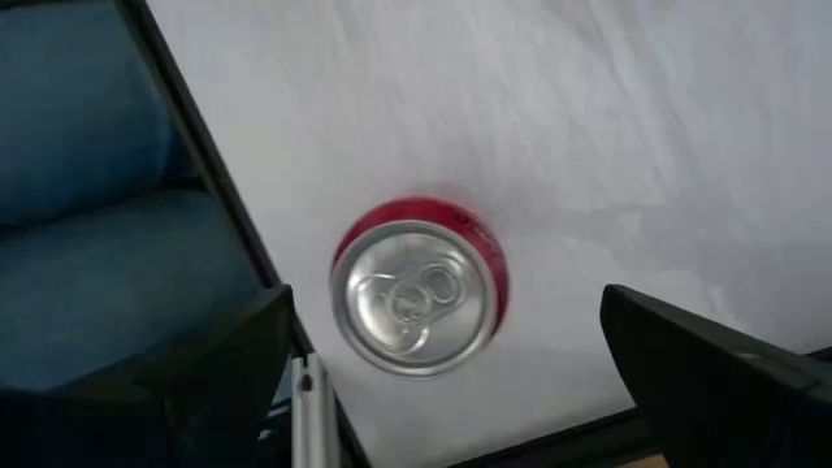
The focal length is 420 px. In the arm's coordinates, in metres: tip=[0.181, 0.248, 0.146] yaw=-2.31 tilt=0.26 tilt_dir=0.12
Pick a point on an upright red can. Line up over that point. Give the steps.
Upright red can: at (416, 303)
Spot straight below the gripper: (465, 273)
Gap right in the image ≈ -0.016 m
Gap up in the image ≈ -0.011 m
Image right, in the arm's axes = (cos(yaw), sin(yaw)) = (cos(-2.31), sin(-2.31)) = (-0.674, -0.739)
Image up, in the arm's axes = (-sin(yaw), cos(yaw)) = (0.739, -0.674)
Move = gap right × image right + gap up × image up = -0.016 × (-0.674, -0.739) + (-0.011) × (0.739, -0.674) = (0.003, 0.019) m
Goal = tip + move = (0.181, 0.248) + (0.003, 0.019) = (0.184, 0.267) m
Length of the move = √(0.003² + 0.019²) = 0.019 m
Already lined up (within 0.02 m)? 0.019 < 0.02, so yes
